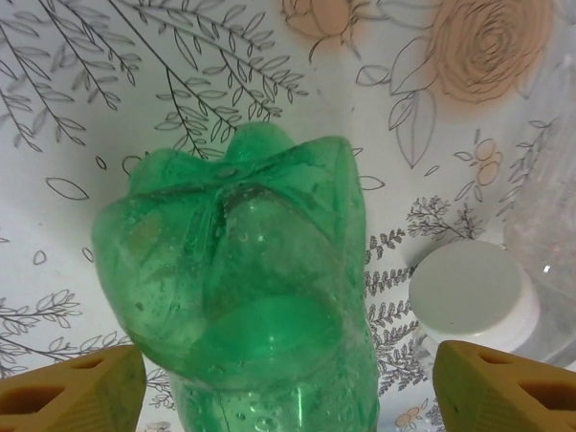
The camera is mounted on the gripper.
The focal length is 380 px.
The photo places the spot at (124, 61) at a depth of 0.09 m.
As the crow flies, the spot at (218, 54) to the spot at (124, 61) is 0.02 m.
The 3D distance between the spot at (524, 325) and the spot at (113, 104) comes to 0.14 m.
